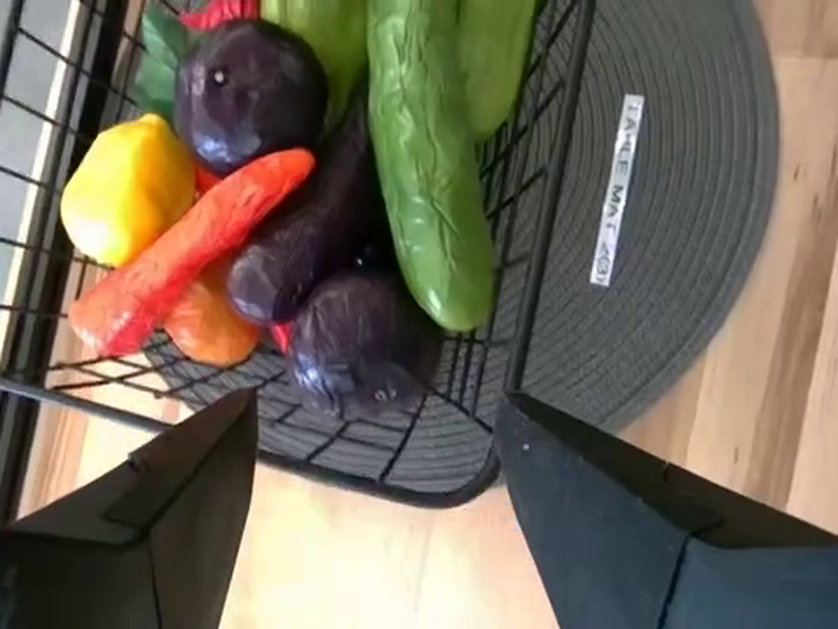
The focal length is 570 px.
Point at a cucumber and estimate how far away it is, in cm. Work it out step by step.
Pixel: (416, 88)
Edge pixels: (380, 171), (475, 157)
Span in the image = √((475 − 380)² + (171 − 157)²) = 96 px
Physical span ≈ 3.4 cm
Distance from the camera = focal length × physical span ÷ span in the image = 570 × 3.4 ÷ 96 = 20.2 cm
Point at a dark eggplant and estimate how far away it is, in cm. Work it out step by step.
Pixel: (250, 81)
Edge pixels: (175, 114), (322, 68)
Span in the image = √((322 − 175)² + (114 − 68)²) = 154 px
Physical span ≈ 6.2 cm
Distance from the camera = focal length × physical span ÷ span in the image = 570 × 6.2 ÷ 154 = 22.9 cm
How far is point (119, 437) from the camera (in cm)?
34.1
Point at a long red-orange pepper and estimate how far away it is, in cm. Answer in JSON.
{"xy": [130, 299], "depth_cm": 24.9}
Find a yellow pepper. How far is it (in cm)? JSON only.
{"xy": [130, 189], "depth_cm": 24.8}
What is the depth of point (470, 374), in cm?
29.2
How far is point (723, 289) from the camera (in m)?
0.268
